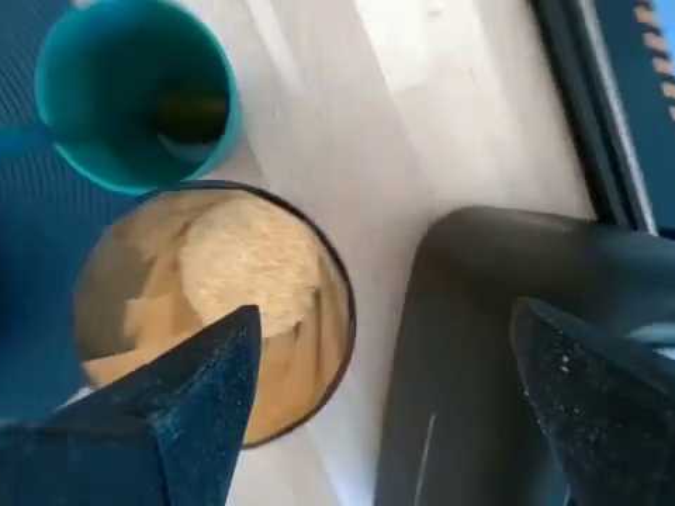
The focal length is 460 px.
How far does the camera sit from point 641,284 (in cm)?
14.8

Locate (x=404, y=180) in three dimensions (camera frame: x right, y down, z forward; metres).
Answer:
(0.044, -0.048, 0.300)

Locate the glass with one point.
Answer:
[218, 309]

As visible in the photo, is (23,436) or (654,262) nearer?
(23,436)

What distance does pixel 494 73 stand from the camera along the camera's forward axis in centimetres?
29.2

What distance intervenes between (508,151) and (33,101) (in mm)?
301

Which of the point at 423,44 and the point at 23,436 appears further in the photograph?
the point at 423,44

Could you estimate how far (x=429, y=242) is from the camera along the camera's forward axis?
0.918 feet

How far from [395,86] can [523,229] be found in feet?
0.417

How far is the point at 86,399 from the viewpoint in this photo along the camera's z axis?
0.064 metres

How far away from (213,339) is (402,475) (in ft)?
0.767

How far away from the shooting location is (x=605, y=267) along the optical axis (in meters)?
0.164

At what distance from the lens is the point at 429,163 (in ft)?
0.983

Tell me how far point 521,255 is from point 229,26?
0.217 m

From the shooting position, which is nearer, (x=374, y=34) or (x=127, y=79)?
(x=127, y=79)

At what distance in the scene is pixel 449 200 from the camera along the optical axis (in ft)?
0.999

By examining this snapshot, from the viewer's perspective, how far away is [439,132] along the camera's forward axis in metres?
0.297

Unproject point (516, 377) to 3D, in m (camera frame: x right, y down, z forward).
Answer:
(0.068, 0.047, 0.172)
